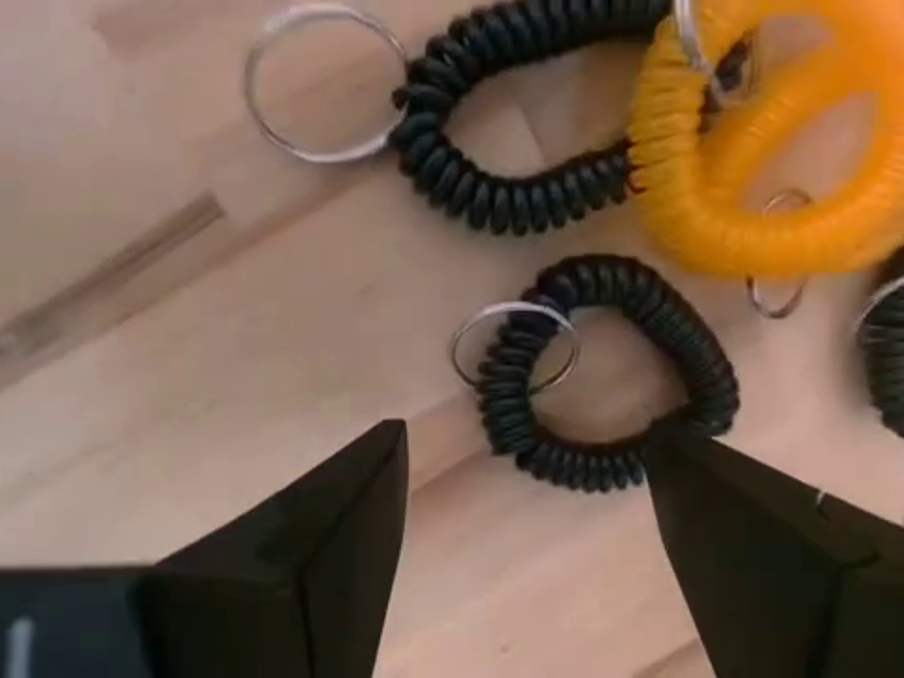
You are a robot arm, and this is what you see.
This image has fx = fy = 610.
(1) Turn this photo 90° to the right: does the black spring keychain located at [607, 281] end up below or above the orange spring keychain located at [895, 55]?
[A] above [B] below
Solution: A
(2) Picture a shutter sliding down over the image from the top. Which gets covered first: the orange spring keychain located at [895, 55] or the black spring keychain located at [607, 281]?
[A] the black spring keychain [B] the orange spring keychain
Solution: B
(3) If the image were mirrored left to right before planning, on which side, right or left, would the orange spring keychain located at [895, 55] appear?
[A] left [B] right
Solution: A
